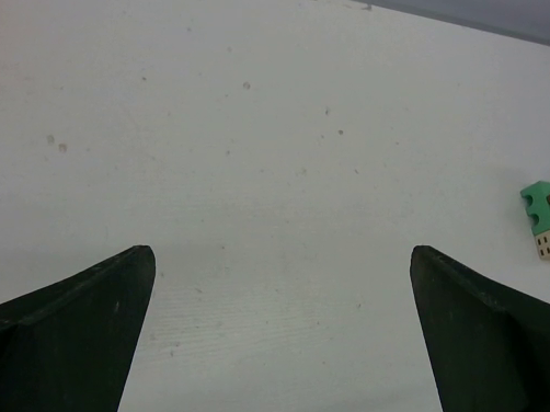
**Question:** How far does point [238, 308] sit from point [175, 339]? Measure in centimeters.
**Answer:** Close to 5.2 centimeters.

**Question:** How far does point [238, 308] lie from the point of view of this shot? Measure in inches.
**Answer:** Roughly 13.5 inches from the viewpoint.

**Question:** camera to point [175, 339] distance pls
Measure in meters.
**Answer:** The depth is 0.318 meters.

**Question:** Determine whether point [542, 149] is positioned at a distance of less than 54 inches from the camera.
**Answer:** yes

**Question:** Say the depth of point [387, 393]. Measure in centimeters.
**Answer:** I'd estimate 35.3 centimeters.

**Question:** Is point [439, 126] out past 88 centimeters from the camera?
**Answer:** no

